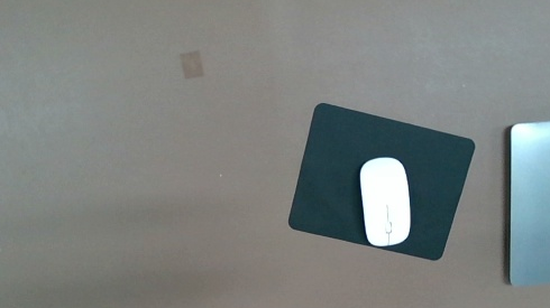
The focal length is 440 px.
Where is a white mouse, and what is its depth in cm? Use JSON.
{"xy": [383, 176], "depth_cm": 53.4}
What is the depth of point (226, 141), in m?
0.54
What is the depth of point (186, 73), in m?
0.52
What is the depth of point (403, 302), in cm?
58.1
